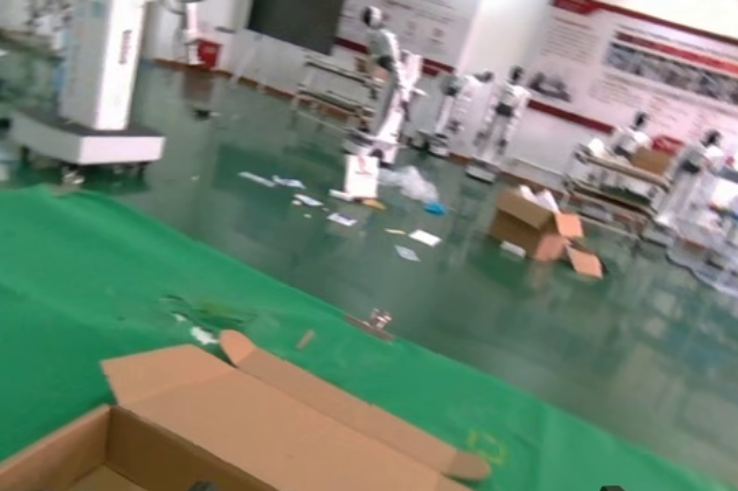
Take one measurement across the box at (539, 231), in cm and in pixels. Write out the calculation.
Physical size ~ 57.4 cm
Endpoints: (496, 214), (567, 242)
Apparent size = sqrt((567 - 496)**2 + (242 - 214)**2) = 76 px
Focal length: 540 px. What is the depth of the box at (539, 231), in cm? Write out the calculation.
Distance from the camera = focal length * physical size / apparent size = 540 * 57.4 / 76 = 407.8 cm
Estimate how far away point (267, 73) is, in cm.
666.7
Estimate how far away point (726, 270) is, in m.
5.273
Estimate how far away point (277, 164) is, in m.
4.380
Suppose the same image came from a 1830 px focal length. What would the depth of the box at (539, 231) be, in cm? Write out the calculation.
Distance from the camera = focal length * physical size / apparent size = 1830 * 57.4 / 76 = 1382.1 cm
